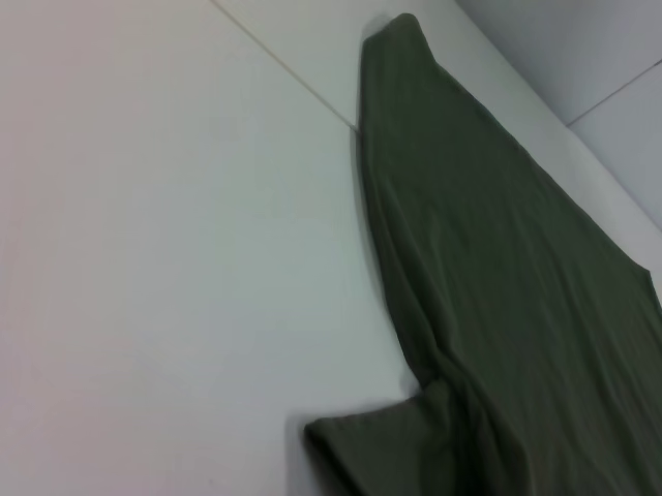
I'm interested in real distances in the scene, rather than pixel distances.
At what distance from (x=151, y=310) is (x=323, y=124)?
202 mm

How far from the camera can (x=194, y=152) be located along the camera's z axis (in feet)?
0.865

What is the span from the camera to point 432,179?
44.3cm

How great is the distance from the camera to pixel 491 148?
598mm

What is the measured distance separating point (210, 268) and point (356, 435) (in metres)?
0.083

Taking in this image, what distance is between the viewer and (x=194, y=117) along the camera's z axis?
0.278m

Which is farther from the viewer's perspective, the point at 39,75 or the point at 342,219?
the point at 342,219

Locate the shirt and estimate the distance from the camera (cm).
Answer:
[497, 269], 44.1 cm

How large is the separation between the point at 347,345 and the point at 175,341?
8.8 cm

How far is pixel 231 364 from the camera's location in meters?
0.213

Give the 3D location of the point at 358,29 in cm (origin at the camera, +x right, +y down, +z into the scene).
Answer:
(2.8, -18.1, 51.3)

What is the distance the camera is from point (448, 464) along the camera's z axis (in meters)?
0.267

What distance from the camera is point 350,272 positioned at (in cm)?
30.2

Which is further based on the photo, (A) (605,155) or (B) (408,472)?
(A) (605,155)

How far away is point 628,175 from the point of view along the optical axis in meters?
1.090

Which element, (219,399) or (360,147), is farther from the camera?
(360,147)

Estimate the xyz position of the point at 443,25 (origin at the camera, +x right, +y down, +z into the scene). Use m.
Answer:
(0.141, -0.270, 0.753)

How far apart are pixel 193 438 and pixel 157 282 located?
0.053m
